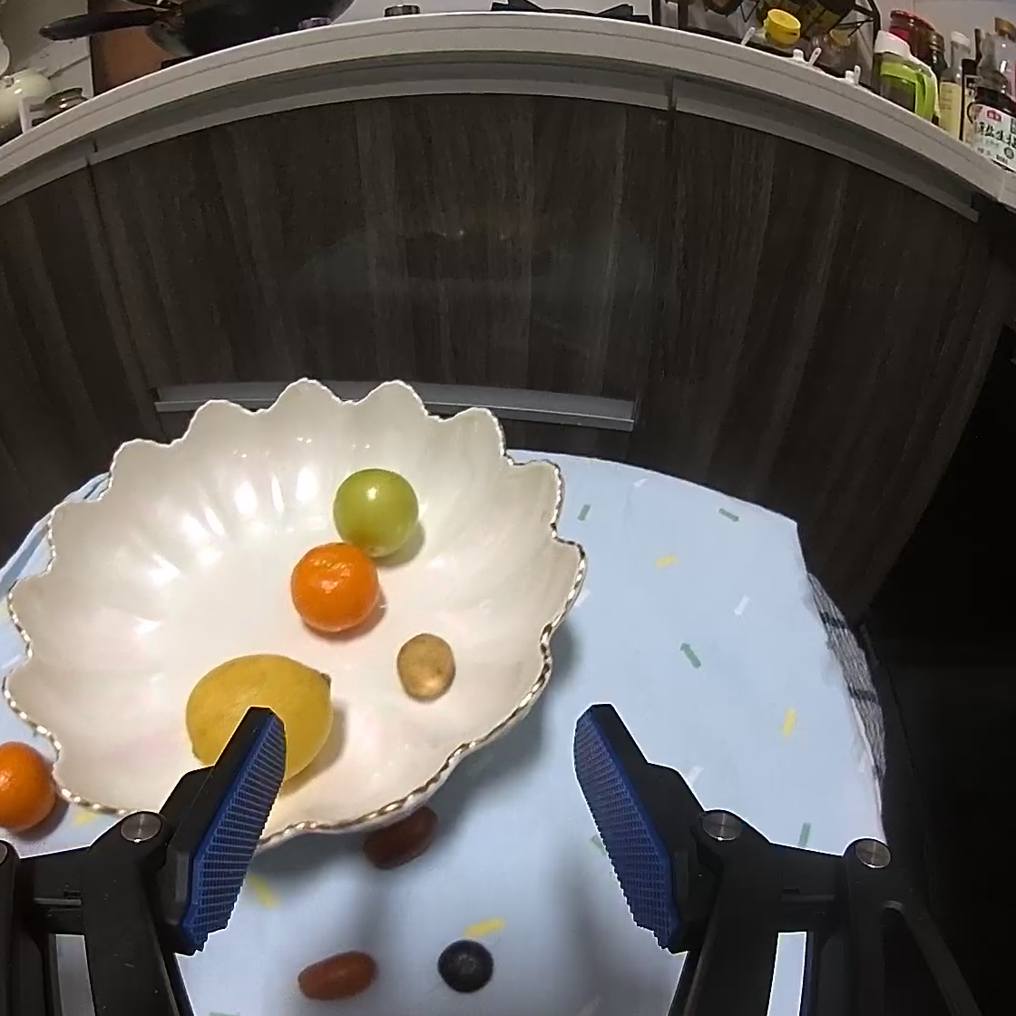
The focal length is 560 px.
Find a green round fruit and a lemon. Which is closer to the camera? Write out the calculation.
Green round fruit: pixel (377, 510), depth ≈ 29.2 cm
Lemon: pixel (282, 686), depth ≈ 20.9 cm
Comparison: 20.9 < 29.2
Answer: lemon
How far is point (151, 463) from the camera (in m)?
0.318
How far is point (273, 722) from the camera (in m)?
0.111
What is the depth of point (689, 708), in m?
0.247
